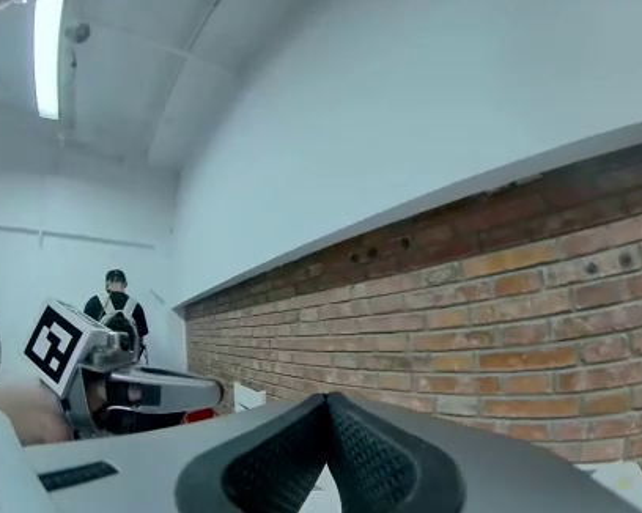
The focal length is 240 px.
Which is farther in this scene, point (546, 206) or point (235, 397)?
point (235, 397)

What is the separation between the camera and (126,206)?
237.8 cm

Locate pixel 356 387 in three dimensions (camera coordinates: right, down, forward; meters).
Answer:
(0.117, 0.438, 0.715)

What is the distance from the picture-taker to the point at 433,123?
0.522 metres

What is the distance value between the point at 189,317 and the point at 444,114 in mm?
2585

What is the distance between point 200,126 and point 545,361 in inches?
118.41

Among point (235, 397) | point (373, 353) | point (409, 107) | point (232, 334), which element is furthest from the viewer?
point (232, 334)

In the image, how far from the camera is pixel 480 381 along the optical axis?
0.460m

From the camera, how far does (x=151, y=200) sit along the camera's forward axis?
102.10 inches

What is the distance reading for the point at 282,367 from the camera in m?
1.013

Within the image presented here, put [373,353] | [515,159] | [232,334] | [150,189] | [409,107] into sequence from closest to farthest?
[515,159]
[409,107]
[373,353]
[232,334]
[150,189]

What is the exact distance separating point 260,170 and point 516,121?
3.364 ft

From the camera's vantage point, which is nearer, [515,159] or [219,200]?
[515,159]

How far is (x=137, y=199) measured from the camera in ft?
8.153

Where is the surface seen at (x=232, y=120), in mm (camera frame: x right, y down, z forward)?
(-661, -1025, 1633)

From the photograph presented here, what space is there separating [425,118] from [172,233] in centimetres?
293.3

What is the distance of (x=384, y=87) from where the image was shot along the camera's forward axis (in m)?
0.649

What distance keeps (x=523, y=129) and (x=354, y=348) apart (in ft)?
2.459

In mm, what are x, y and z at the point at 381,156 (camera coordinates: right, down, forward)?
(163, -276, 624)

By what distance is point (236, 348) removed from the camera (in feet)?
4.472

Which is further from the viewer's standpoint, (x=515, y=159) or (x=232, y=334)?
(x=232, y=334)

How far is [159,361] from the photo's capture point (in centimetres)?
205.5

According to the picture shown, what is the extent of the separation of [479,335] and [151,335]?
9.106 feet
